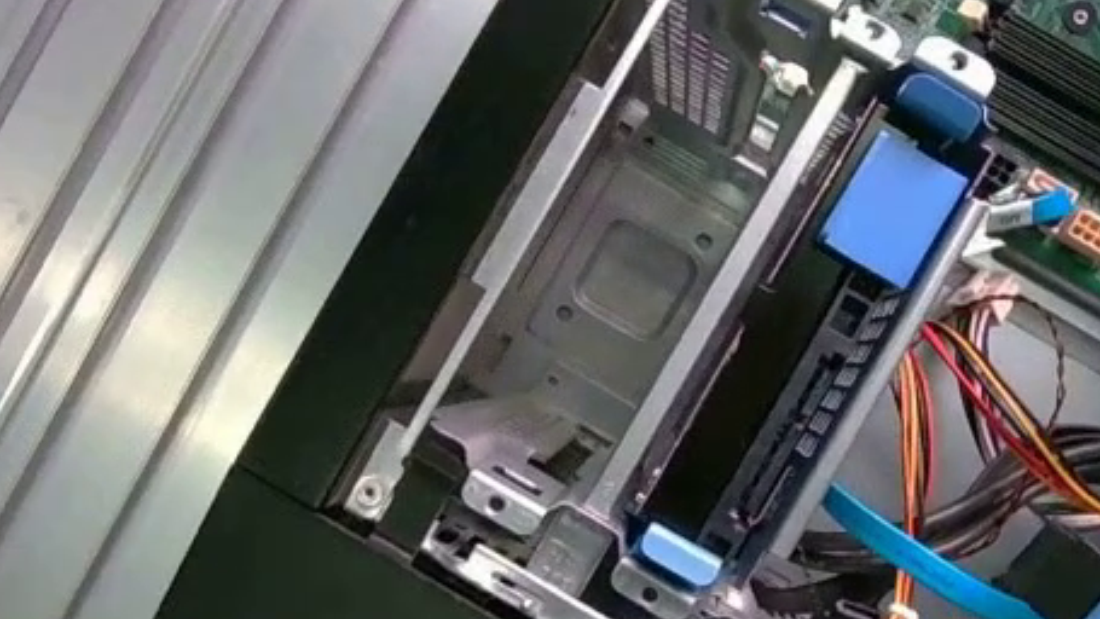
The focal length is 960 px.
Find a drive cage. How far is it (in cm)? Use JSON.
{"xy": [588, 281], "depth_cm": 34.9}
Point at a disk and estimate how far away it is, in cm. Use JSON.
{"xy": [820, 368], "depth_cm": 19.8}
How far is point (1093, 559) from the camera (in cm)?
14.9
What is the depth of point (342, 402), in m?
0.179
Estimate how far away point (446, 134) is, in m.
0.179
